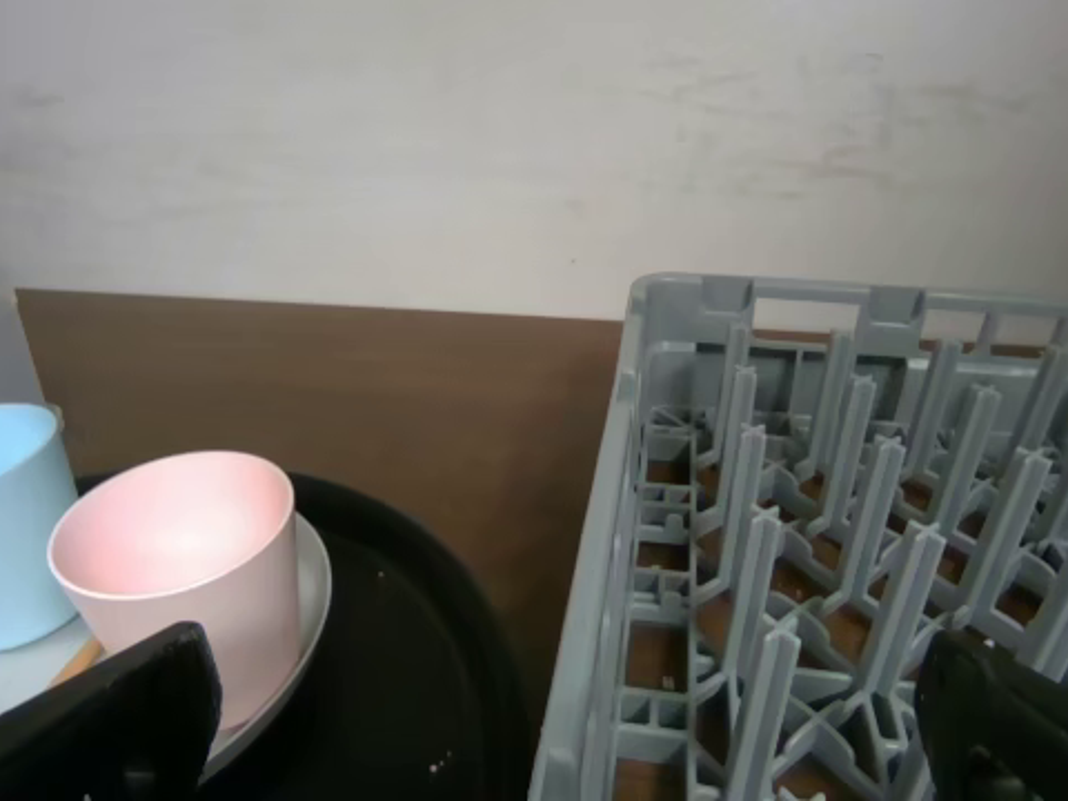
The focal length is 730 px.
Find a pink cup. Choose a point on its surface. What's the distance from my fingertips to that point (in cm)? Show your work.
Where the fingertips would meet: at (555, 665), depth ≈ 9.5 cm
Pink cup: at (174, 541), depth ≈ 27.5 cm
Forward = object depth - fingertip depth = 27.5 - 9.5 = 18.0 cm
Right of the fingertips ≈ -14.6 cm
Down from the fingertips ≈ 2.0 cm
Distance = √(forward² + right² + down²) = √(18.0² + (-14.6)² + 2.0²) = 23.3 cm
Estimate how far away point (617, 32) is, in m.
0.519
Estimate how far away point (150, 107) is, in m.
0.590
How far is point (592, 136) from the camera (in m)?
0.555
